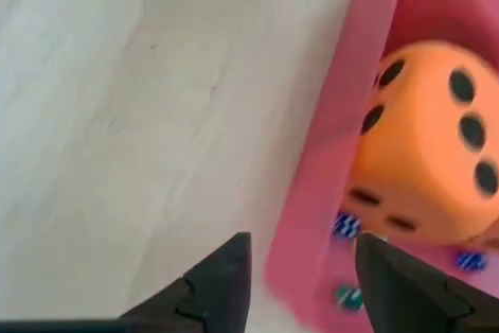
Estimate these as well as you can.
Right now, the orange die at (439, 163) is 0.080 m from the gripper tips.
